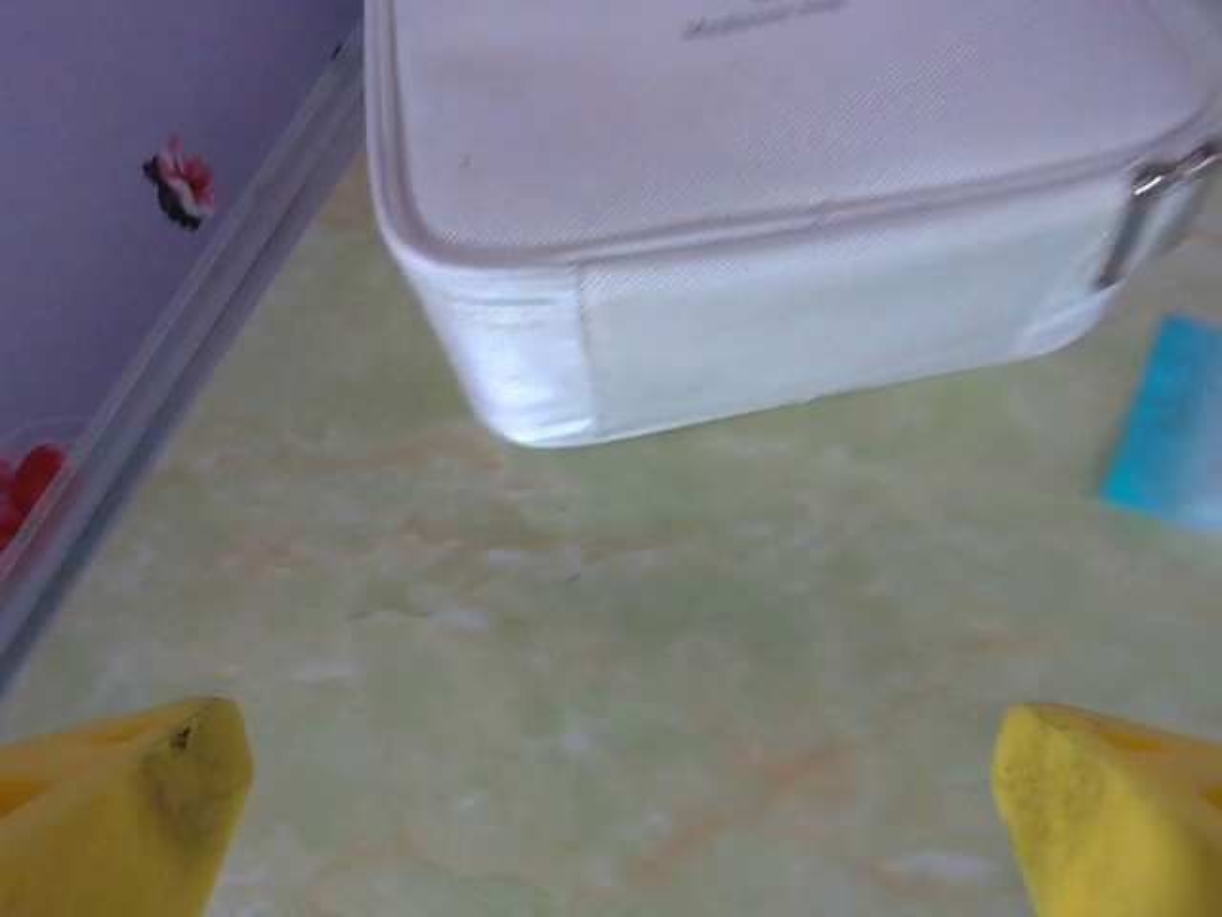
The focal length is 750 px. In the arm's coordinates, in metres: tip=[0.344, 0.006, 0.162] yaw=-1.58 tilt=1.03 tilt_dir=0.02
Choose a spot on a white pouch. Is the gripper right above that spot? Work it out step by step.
White pouch: pixel (764, 230)
Where the gripper would land: (643, 802)
Error right in the image ~ 0.036 m
Error up in the image ~ 0.131 m
Image right, in the arm's axes = (cos(yaw), sin(yaw)) = (cos(-1.58), sin(-1.58)) = (-0.009, -1.000)
Image up, in the arm's axes = (-sin(yaw), cos(yaw)) = (1.000, -0.009)
Move = error right * image right + error up * image up = 0.036 * (-0.009, -1.000) + 0.131 * (1.000, -0.009) = (0.131, -0.037) m
Target = tip + move = (0.344, 0.006) + (0.131, -0.037) = (0.475, -0.031) m
Distance to move = sqrt(0.131**2 + (-0.037)**2) = 0.136 m
Lined up (within 0.02 m)? 0.136 >= 0.02, so no
